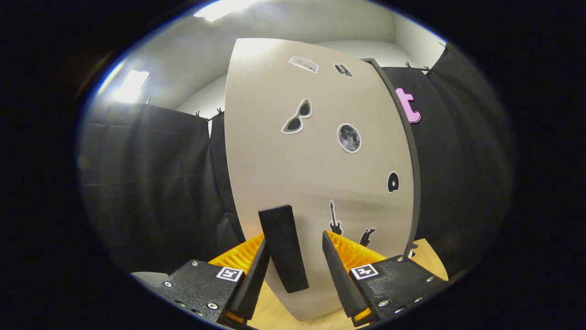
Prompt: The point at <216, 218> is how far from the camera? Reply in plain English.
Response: 103cm or so.

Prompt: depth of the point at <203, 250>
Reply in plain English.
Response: The point at <203, 250> sits about 83cm away.

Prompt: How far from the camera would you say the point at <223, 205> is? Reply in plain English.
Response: About 111cm.

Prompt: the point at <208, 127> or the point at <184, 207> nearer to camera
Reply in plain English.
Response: The point at <184, 207>, I think.

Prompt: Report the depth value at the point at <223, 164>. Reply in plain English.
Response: Roughly 114cm.

